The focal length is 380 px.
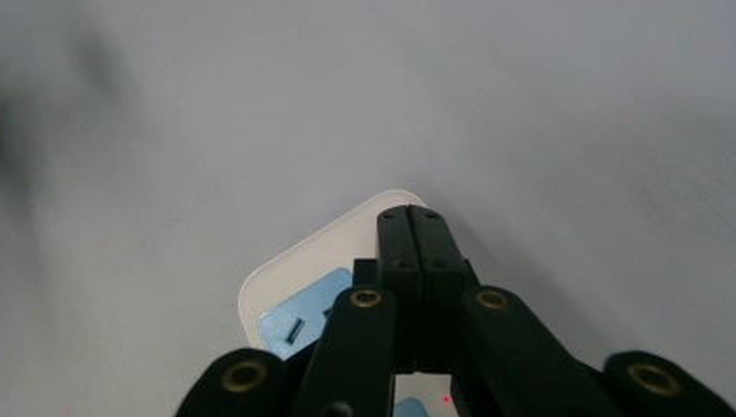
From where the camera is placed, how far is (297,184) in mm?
168

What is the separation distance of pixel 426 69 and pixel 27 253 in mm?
218

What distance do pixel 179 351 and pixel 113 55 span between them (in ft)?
0.594

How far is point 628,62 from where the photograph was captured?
15.1cm

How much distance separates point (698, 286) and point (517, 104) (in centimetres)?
8.8

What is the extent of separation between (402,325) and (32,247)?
8.34 inches

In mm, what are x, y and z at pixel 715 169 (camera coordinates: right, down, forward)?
(121, -14, 132)

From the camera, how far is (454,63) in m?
0.169

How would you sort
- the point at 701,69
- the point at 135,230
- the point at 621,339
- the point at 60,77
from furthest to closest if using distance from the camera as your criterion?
the point at 60,77 → the point at 135,230 → the point at 701,69 → the point at 621,339

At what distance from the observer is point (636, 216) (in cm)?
13.3

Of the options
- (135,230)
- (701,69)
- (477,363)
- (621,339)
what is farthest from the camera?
(135,230)

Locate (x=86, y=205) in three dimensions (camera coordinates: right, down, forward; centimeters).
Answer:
(-14.3, -0.1, 19.2)

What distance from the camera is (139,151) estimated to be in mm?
196

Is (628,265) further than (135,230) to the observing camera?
No

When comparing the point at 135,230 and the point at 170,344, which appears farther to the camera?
the point at 135,230

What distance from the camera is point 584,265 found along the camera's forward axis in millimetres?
132

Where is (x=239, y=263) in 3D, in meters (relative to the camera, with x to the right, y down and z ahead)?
(-0.055, 0.024, 0.162)

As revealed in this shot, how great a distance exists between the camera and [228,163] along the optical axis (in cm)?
18.0

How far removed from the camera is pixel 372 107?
17.2 centimetres

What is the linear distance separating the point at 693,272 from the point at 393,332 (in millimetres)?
120

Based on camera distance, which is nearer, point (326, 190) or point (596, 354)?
point (596, 354)

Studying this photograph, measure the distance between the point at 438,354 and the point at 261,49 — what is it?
0.180 metres

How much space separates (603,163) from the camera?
14.1cm
